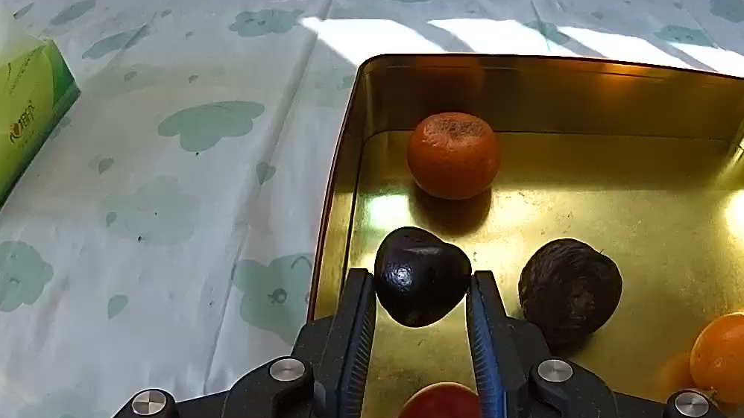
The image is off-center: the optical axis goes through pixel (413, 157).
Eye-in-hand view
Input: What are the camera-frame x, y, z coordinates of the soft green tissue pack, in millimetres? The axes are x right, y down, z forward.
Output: (-261, -48, 225)
